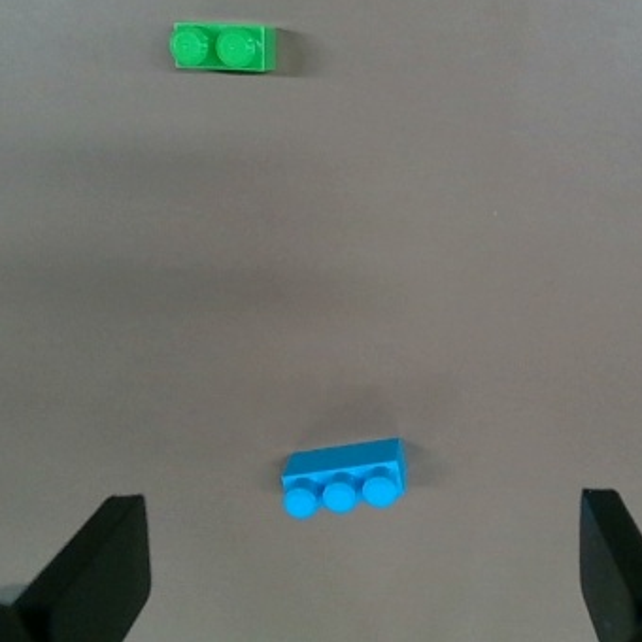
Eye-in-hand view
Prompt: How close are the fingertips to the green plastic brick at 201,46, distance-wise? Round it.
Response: About 40 cm.

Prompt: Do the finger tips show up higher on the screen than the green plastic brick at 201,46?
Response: No.

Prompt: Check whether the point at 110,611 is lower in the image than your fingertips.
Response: Yes.

